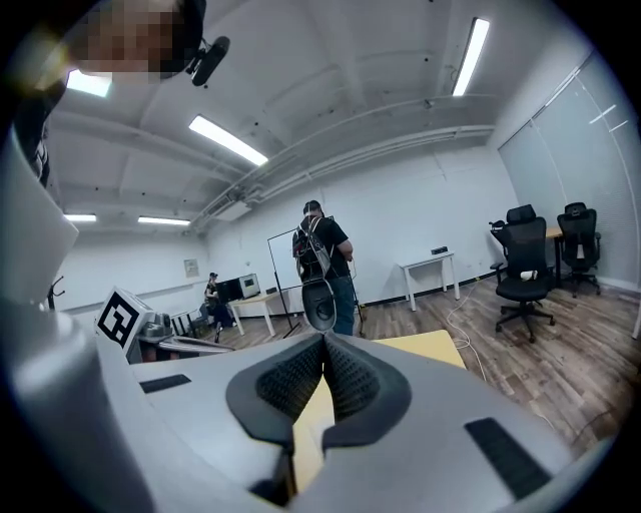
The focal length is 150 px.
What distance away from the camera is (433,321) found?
178.1cm

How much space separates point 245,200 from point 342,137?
2731 millimetres

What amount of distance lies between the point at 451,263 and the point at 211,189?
539.8cm

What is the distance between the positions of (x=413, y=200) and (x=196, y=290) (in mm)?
6616

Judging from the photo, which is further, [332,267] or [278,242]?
[278,242]

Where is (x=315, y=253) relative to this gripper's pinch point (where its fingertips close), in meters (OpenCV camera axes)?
(-0.056, -0.096, 1.253)

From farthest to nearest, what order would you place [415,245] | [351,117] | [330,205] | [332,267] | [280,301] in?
[280,301] → [330,205] → [415,245] → [351,117] → [332,267]

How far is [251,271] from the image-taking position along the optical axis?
13.421 ft

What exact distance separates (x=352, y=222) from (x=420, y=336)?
9.521 feet

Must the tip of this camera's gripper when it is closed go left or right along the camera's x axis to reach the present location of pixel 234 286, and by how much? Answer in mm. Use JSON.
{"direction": "left", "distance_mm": 1992}

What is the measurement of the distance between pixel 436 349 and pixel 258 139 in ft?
12.67

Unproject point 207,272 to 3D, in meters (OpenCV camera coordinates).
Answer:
(-4.127, 0.475, 4.688)

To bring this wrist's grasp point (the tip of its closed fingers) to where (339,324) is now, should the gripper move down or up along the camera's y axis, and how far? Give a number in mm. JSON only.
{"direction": "down", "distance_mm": 595}

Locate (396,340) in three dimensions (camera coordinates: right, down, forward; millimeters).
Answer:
(304, 339, 555)

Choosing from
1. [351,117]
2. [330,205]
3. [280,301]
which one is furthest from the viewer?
[280,301]

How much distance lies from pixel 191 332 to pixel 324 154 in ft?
18.88

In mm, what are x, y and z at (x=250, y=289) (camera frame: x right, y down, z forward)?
(-1625, 683, 3209)

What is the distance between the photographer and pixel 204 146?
1964 millimetres

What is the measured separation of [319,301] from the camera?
1.35m

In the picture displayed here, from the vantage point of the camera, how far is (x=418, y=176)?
271.0cm

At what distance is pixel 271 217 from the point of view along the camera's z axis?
150.29 inches

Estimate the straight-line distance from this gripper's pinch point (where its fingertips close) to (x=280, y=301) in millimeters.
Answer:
4059

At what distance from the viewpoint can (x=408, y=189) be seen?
279.6 cm

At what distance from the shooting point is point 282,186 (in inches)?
127.61

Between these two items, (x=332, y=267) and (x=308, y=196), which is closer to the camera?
(x=332, y=267)

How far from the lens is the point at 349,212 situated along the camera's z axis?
126.33 inches

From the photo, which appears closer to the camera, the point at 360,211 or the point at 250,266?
the point at 360,211
